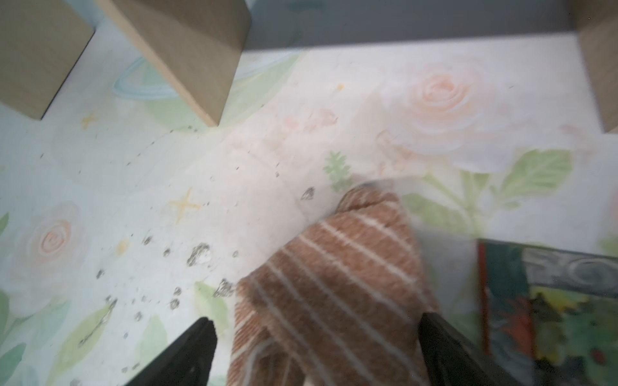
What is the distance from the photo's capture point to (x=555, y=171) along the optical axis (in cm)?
15.7

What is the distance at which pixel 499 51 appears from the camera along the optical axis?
19.6 cm

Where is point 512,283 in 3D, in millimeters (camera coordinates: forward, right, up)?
(137, 127, -50)

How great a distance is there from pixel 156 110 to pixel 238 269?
0.201 metres

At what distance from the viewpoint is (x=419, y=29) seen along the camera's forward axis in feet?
0.722

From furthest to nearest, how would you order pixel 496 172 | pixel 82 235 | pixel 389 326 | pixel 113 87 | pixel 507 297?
pixel 113 87, pixel 82 235, pixel 496 172, pixel 507 297, pixel 389 326

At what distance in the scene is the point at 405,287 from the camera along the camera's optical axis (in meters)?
0.099

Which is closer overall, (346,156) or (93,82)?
(346,156)

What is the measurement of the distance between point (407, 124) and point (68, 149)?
0.367 metres

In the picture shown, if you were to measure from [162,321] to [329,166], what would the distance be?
0.173 m

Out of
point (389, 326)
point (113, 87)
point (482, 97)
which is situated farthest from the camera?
point (113, 87)

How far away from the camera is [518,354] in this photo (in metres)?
0.125

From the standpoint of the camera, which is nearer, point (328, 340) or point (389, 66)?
point (328, 340)

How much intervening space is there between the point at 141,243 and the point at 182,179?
0.063 metres

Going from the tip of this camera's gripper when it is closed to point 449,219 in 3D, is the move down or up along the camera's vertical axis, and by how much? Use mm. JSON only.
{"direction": "up", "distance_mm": 37}

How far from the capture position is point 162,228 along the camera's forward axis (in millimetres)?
193

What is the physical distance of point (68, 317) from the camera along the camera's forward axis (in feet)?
0.590

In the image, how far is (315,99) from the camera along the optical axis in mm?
212

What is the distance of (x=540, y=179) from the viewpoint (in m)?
0.157

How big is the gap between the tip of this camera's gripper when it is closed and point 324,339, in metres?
0.009

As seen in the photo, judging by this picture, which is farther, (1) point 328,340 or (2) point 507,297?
(2) point 507,297

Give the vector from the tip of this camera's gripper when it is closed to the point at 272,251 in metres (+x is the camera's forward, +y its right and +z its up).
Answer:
(0.075, -0.030, 0.012)

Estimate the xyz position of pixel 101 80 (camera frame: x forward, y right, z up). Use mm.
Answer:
(279, -270, 142)

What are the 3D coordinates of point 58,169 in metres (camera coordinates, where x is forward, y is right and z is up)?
(0.242, -0.282, 0.031)

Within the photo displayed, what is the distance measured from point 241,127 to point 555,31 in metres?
0.298

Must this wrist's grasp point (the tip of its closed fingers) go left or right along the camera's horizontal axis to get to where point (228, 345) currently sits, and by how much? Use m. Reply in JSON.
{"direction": "left", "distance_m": 0.058}
